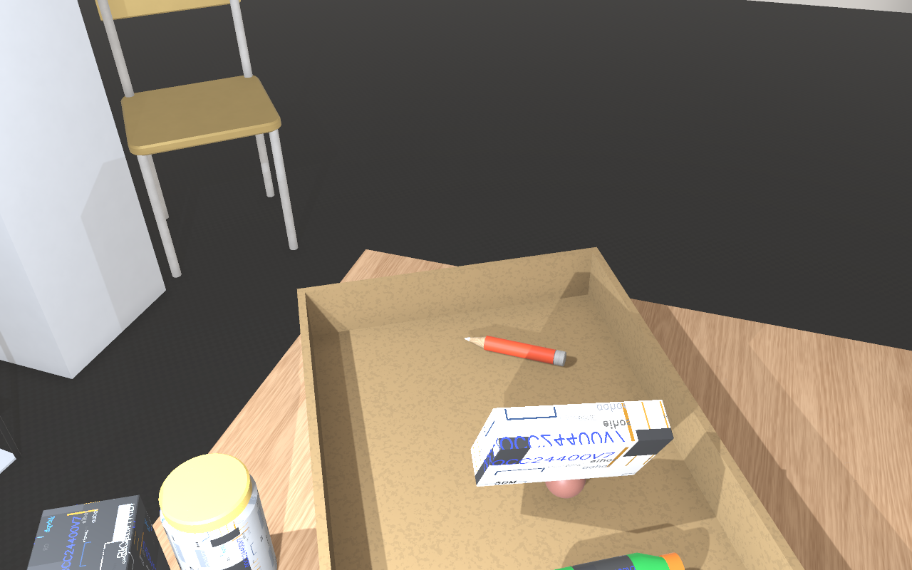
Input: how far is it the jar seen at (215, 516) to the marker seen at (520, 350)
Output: 0.44 metres
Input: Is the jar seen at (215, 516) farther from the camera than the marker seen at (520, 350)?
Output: No
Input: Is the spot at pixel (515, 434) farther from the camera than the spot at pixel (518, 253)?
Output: No
